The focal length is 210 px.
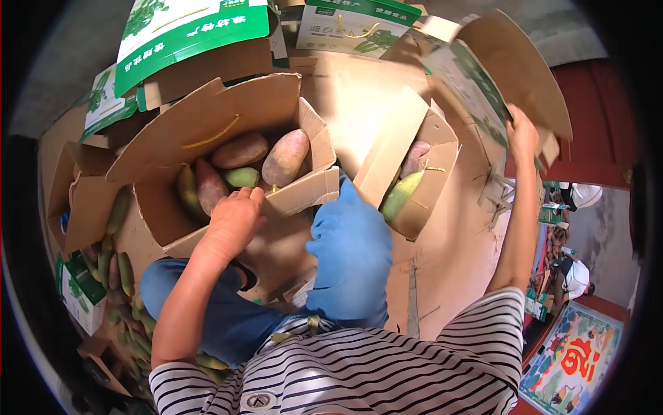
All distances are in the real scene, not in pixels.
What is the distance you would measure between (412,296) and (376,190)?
0.671 m

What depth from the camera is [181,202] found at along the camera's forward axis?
443 mm

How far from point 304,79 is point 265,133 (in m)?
0.388

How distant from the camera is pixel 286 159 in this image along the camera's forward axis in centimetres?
44.2

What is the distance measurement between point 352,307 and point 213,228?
0.246 m

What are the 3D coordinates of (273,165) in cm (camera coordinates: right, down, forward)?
(-11.3, -10.8, 46.7)

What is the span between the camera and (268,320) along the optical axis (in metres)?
0.434

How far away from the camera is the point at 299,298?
0.588 meters

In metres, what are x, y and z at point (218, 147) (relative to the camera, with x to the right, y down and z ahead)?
(-0.230, -0.142, 0.412)

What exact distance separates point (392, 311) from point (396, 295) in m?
0.091

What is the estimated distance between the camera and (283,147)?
43.8 cm

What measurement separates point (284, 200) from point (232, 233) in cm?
12.4

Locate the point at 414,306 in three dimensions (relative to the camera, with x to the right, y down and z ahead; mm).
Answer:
(452, 462, 905)

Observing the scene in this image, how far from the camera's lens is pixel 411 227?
563 millimetres

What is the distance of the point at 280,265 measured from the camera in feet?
2.358

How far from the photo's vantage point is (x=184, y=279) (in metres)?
0.232

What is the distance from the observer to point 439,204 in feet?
2.751

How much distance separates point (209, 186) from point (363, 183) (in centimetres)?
34.6
